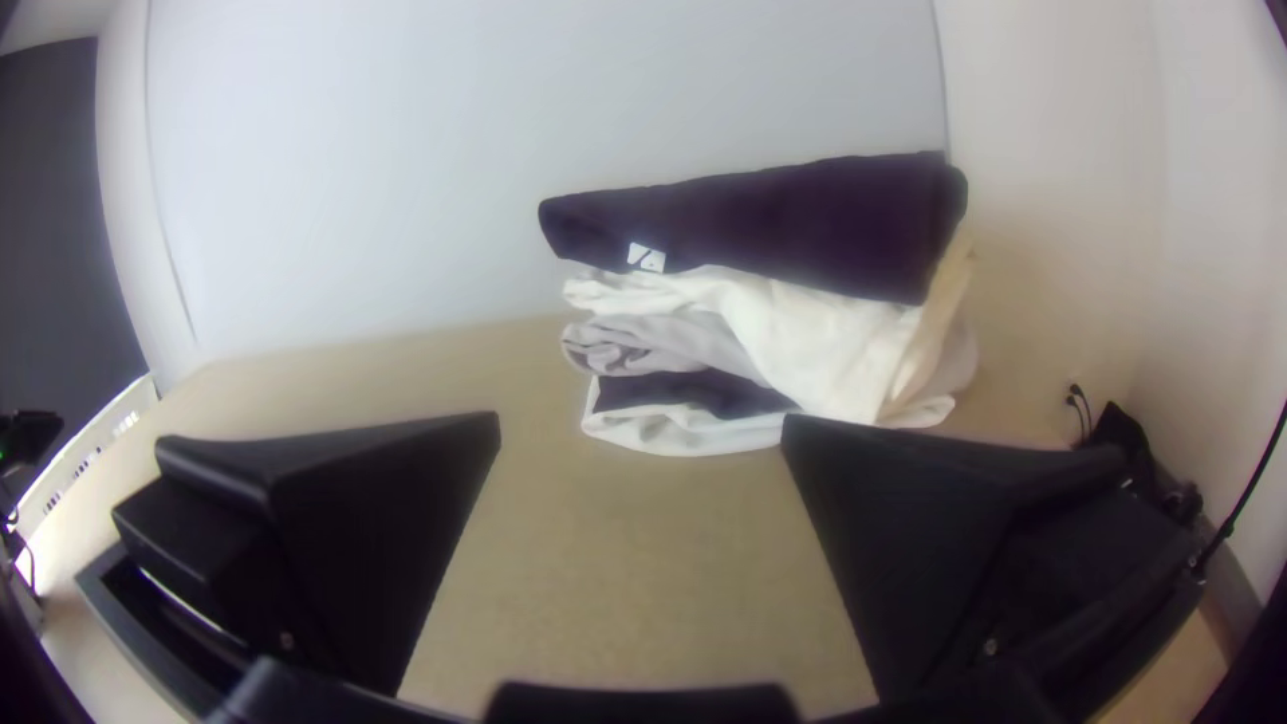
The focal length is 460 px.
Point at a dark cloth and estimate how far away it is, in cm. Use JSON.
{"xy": [838, 224], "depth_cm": 25.8}
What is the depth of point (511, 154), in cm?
66.6
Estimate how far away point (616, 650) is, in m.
0.17
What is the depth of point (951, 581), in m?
0.05
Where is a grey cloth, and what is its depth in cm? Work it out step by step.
Pixel: (624, 345)
Endpoints: (664, 370), (668, 314)
Span in pixels = sqrt((668 - 664)**2 + (370 - 314)**2) = 56 px
Actual span ~ 3.9 cm
Distance from the camera = focal length * actual span / span in pixels = 460 * 3.9 / 56 = 32.0 cm
